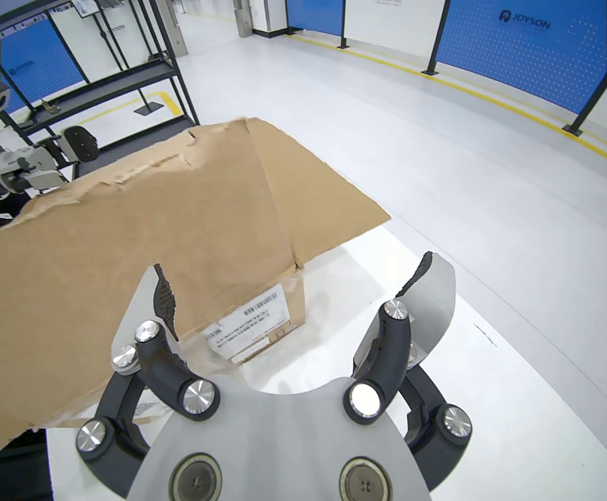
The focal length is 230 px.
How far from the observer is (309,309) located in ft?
1.088

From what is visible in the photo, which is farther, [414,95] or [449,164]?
[414,95]

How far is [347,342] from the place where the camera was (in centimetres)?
30.0

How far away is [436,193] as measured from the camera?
51.51 inches

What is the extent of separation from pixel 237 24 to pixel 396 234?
15.213 feet

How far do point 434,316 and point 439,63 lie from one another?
329.5 centimetres

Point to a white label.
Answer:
[249, 323]

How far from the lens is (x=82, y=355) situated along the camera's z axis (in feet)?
0.559

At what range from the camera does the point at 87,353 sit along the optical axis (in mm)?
171

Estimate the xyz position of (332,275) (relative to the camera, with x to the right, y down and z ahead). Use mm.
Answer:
(64, 53, 358)

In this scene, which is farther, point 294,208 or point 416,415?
point 294,208

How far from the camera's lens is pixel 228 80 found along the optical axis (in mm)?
2641

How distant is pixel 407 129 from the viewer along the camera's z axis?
1721 mm

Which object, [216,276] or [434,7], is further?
[434,7]

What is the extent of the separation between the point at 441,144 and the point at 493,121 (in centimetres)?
64.0

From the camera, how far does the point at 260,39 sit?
11.791 ft

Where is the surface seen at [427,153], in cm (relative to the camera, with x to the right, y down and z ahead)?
(95.3, -62.4, 152.8)

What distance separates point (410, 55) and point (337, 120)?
1566 mm
